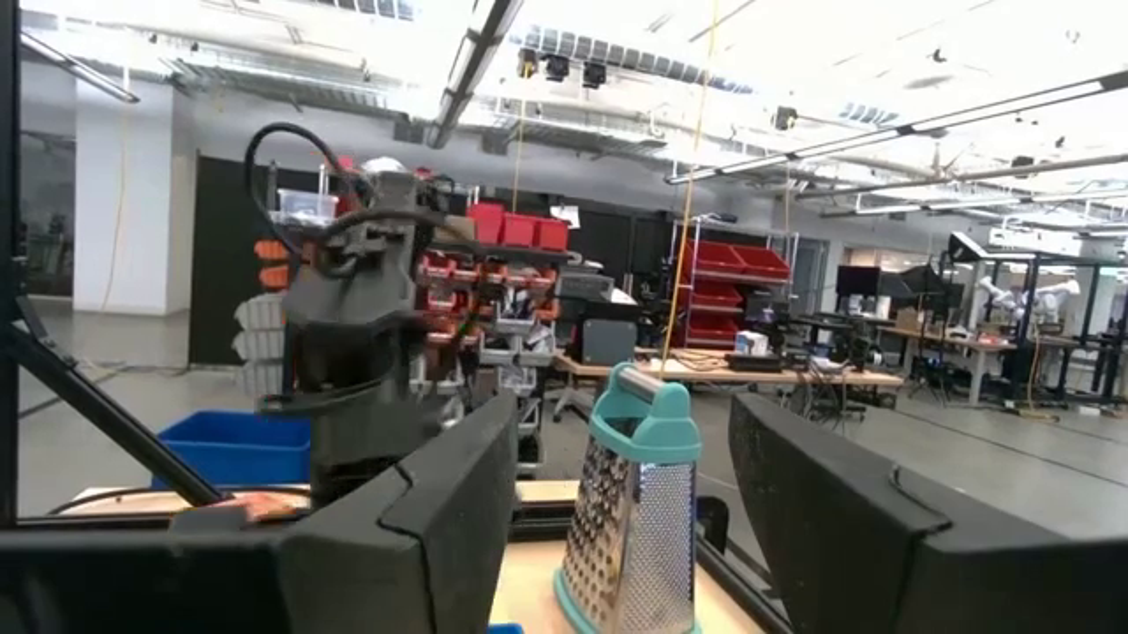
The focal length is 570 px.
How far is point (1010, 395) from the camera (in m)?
5.586
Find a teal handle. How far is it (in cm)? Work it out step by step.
Position in the image: (663, 442)
Edges: (634, 460), (667, 384)
Span in pixels = √((667 - 634)² + (460 - 384)²) = 83 px
Physical span ≈ 7.3 cm
Distance from the camera = focal length · physical span / span in pixels = 570 · 7.3 / 83 = 50.1 cm
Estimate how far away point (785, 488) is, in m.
0.082
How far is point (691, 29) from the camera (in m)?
3.936
